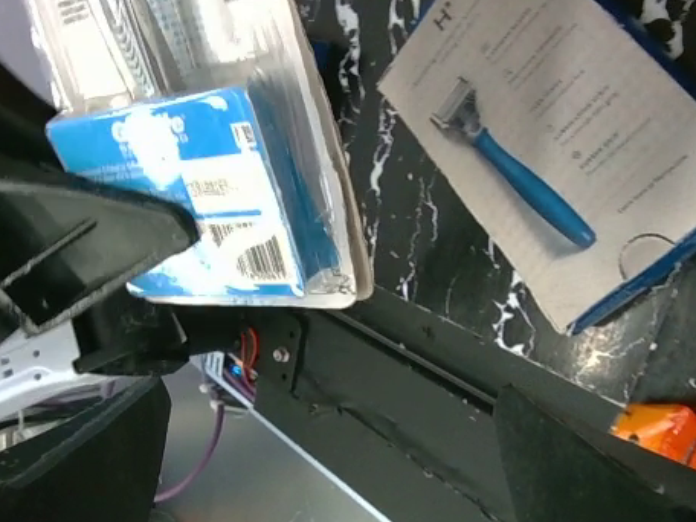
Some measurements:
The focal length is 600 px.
Operator: If you ran np.fliplr on the photo, which side would the orange packet @ (670, 431) appear on, right or left?
1: left
2: right
Robot: 1
Operator: Is the blue-and-white box @ (206, 151) closer to the image's right edge than to its left edge?
1: yes
2: no
Robot: 2
Operator: Which way should I slide the crop box to centre the blue-and-white box @ (206, 151), right or left?
1: left
2: right
Robot: 1
